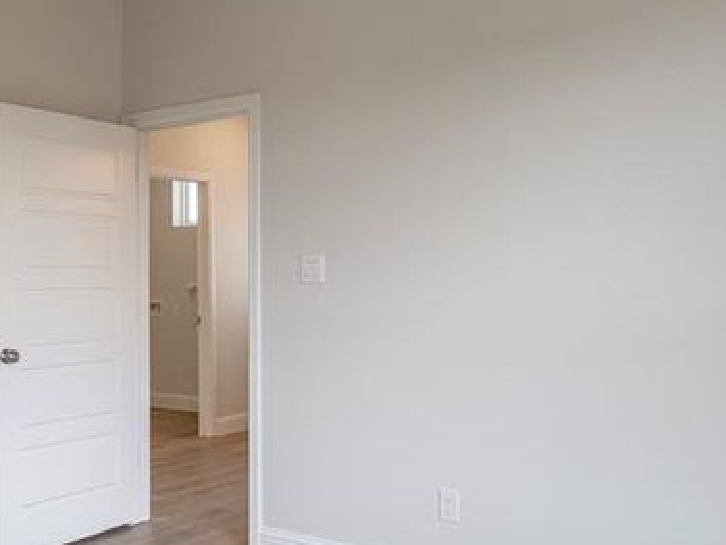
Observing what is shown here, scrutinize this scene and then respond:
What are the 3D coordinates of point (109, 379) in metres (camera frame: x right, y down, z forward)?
(-1.32, 0.55, 4.25)

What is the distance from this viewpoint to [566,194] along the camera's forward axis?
121 inches

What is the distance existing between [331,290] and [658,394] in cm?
149

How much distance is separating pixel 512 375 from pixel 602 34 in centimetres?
134

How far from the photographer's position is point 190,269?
25.8 ft

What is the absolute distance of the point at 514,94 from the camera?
10.5 ft

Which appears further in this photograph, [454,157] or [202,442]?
[202,442]

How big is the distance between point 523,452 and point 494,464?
0.14m

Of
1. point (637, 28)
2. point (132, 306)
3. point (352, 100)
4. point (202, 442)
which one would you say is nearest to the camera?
point (637, 28)

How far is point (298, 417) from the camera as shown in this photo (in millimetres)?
3813

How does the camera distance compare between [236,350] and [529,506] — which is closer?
[529,506]

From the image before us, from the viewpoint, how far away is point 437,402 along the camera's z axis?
134 inches

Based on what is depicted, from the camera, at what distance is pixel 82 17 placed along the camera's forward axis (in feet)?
14.2

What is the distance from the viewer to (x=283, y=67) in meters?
3.85

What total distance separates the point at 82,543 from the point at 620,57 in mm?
3374

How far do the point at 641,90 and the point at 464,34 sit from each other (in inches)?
30.9

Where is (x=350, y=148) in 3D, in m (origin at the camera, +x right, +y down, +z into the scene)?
(-0.05, -0.56, 3.63)

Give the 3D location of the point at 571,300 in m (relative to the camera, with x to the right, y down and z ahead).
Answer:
(0.79, 0.10, 3.06)

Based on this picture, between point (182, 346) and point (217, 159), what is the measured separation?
1935 millimetres

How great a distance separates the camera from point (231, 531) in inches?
168

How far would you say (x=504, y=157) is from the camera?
3.22 m

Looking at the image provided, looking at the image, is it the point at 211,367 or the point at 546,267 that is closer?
the point at 546,267

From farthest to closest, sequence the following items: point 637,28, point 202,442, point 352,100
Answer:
1. point 202,442
2. point 352,100
3. point 637,28
